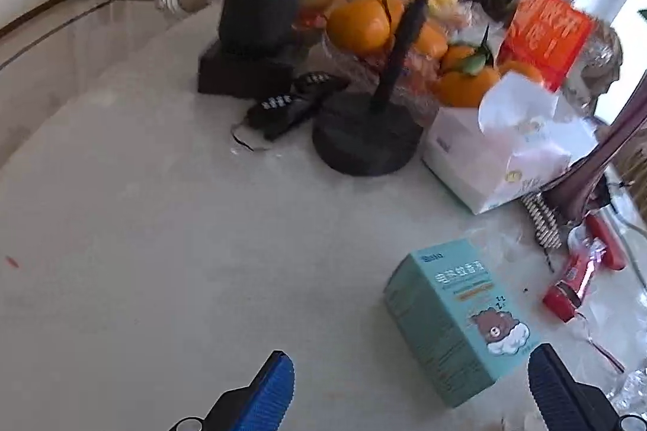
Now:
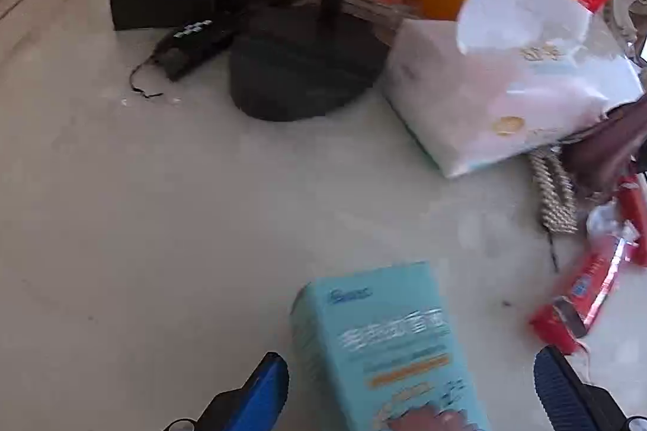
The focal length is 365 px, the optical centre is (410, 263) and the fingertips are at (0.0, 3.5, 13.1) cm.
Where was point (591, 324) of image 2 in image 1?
[583, 298]
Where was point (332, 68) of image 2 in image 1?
[389, 141]
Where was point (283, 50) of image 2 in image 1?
[353, 125]
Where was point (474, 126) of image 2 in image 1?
[492, 178]
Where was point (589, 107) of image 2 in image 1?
[559, 162]
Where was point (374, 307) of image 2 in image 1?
[446, 263]
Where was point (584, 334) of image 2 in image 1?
[580, 304]
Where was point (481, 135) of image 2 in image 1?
[499, 183]
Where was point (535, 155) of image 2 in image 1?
[526, 199]
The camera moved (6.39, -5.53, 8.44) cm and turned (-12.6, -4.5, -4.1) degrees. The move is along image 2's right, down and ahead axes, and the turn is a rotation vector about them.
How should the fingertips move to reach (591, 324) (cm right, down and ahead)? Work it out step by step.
Same point in image 1: (583, 298)
Lens distortion: large, but it mostly cancels out here
Without the rotation = (583, 298) rotated by (12.6, 4.5, 4.1) degrees = (619, 231)
Shift in y = 231 - 324 = -93 px
Pixels from centre = 231 - 263 = -32 px
Depth = (focal length · move down - pixels from centre · move ahead) / shift = (365 · (-5.53) - (-32) · 8.44) / (-93) = (-2018.45 - (-270.08)) / (-93) = -1748.37 / (-93) = 18.8 cm
Right of the camera ≈ 10.3 cm
Down from the camera ≈ 3.5 cm
Offset = (right, down, depth) - fingertips = (10.3, 3.5, 18.8) - (0.0, 3.5, 13.1) = (10.3, 0.0, 5.7) cm
If I closed now, would that point be between the fingertips? no
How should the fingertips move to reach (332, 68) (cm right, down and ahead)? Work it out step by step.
Same point in image 1: (389, 141)
Lens distortion: too large to triangulate
Estimated depth ≈ 19.7 cm
Right of the camera ≈ -4.8 cm
Down from the camera ≈ -12.0 cm
Offset = (right, down, depth) - fingertips = (-4.8, -12.0, 19.7) - (0.0, 3.5, 13.1) = (-4.8, -15.5, 6.6) cm
If I closed now, would that point be between the fingertips? no
